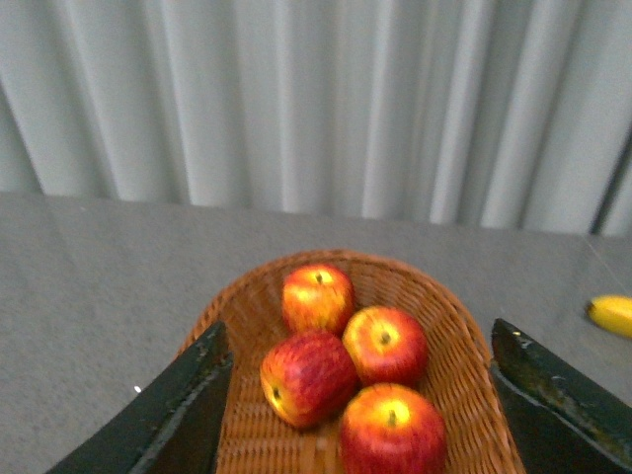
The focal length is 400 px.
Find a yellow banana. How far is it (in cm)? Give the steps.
Position in the image: (608, 310)
Edges: (609, 294), (609, 330)
Size in pixels = 330 - 294 = 36 px
True size: about 3.7 cm
Distance from the camera = focal length * true size / size in pixels = 400 * 3.7 / 36 = 41.1 cm
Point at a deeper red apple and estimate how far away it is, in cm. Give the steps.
Position in the image: (385, 343)
Edges: (344, 345), (426, 347)
Size in pixels = sqrt((426 - 344)^2 + (347 - 345)^2) = 82 px
True size: about 6.4 cm
Distance from the camera = focal length * true size / size in pixels = 400 * 6.4 / 82 = 31.2 cm
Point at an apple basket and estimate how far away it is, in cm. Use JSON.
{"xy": [258, 443], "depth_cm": 29.7}
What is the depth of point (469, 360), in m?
0.305
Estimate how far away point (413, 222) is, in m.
0.643
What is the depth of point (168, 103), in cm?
65.3
